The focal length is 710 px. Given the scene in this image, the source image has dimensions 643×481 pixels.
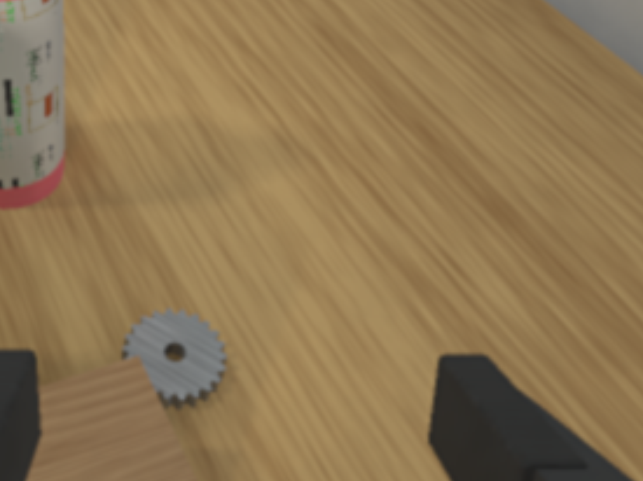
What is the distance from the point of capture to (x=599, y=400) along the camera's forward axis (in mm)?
357

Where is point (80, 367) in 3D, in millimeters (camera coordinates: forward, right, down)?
(288, -103, 55)

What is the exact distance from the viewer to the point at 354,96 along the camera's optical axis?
46.4 centimetres

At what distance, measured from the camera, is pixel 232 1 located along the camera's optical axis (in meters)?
0.505

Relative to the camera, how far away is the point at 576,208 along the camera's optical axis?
44.5 cm

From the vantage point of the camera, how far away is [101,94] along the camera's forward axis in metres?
0.405

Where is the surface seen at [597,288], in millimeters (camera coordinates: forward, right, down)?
(406, 134, 25)

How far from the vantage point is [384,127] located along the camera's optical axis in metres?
0.451

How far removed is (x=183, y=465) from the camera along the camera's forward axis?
206 mm

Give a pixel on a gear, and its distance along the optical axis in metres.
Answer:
[183, 344], 0.299 metres

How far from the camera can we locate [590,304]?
396mm
